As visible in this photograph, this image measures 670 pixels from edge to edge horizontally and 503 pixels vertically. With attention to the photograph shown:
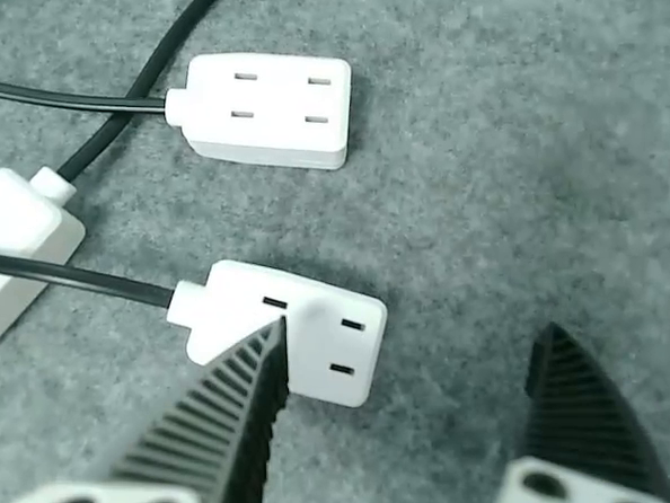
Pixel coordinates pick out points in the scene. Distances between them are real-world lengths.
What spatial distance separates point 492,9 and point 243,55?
0.089m

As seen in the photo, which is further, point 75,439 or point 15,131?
point 15,131

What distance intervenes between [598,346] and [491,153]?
0.223 feet

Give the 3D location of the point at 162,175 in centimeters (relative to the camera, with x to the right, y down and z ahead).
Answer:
(-5.7, -2.5, 16.8)

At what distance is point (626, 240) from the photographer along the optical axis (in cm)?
15.9

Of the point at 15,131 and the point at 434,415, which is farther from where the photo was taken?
the point at 15,131

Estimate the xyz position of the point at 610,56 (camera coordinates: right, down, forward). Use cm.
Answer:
(9.4, -6.6, 17.1)

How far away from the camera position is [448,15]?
175mm

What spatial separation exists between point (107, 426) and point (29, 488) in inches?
1.11

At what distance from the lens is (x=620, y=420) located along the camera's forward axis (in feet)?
0.286

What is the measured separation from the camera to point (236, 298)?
0.133 m

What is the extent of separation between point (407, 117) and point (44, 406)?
5.68 inches

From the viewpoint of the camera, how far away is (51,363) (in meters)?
0.157

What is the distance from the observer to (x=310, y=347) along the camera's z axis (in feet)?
0.442

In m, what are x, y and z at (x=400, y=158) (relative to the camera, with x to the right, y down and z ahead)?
(0.022, -0.031, 0.166)

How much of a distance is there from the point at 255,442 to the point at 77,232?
0.101 metres

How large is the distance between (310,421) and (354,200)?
0.069m

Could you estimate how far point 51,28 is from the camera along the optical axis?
0.179 m

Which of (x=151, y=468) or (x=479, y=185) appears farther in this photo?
(x=479, y=185)

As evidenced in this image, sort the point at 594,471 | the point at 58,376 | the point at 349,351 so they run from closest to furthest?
the point at 594,471, the point at 349,351, the point at 58,376

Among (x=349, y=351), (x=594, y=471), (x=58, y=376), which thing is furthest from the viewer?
(x=58, y=376)

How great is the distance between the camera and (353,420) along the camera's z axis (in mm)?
151

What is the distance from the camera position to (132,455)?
0.083 metres
